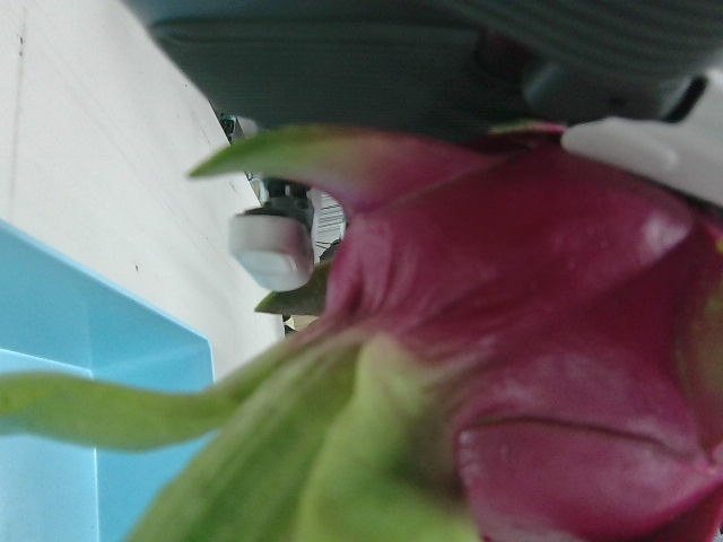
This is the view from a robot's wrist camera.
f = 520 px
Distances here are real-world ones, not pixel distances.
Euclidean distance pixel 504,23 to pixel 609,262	0.044 m
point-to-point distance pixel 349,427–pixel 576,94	0.064 m
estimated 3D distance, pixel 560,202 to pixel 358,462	0.057 m
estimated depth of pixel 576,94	0.075 m
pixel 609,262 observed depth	0.087 m
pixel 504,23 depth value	0.066 m
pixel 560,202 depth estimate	0.091 m
